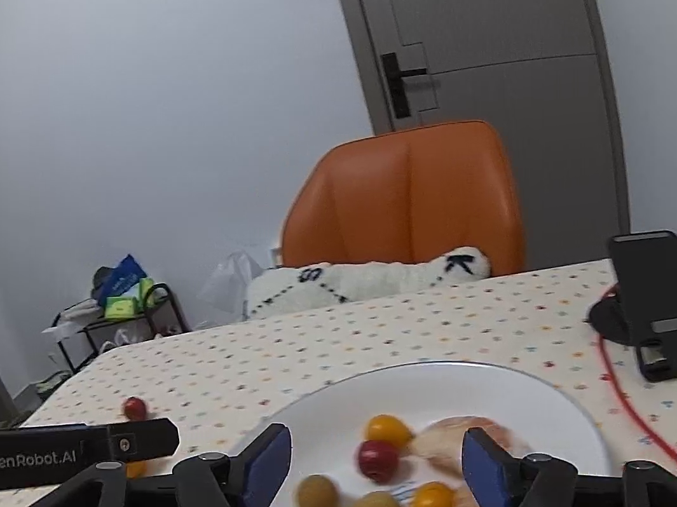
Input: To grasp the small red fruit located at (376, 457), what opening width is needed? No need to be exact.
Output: 1 inch
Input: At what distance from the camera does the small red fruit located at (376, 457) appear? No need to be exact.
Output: 10 inches
